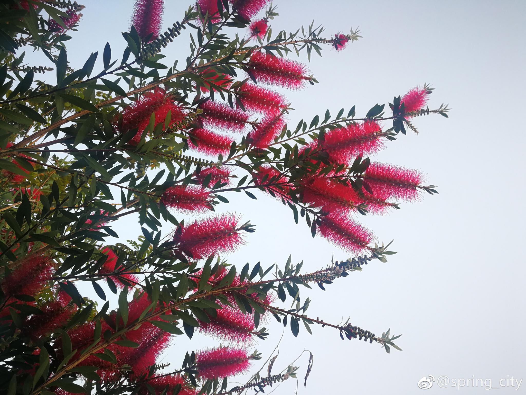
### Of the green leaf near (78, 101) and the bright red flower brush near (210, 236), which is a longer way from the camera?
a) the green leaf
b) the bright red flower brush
b)

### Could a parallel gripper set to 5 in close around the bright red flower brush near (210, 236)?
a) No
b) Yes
b)

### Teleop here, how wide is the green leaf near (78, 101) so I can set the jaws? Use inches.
0.4 in

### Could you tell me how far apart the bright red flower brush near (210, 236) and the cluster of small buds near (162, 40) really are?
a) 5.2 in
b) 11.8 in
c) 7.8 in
b)

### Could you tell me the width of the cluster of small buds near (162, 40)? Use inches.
0.7 in

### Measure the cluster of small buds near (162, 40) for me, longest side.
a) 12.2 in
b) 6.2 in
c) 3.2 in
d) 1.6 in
c)

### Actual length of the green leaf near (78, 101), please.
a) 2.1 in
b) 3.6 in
a)

